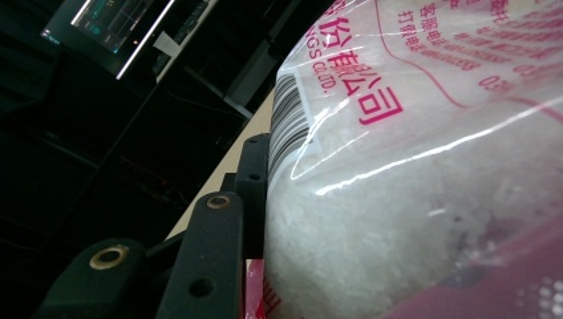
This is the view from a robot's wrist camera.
How much farther from the camera is the point at column 279, row 21 than the point at column 371, row 113, in metres? Roughly is fine. Format: JSON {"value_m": 1.5}
please estimate depth for the point at column 121, row 113
Measure in metres. Roughly is fine. Format: JSON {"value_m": 1.7}
So how far away from us is the point at column 215, row 41 in this picture, in metres? Roughly is fine. Format: JSON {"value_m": 2.0}
Tell me the distance from the viewpoint to the point at column 191, row 23. Measure in metres. Roughly is fine. Format: JSON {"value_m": 1.5}
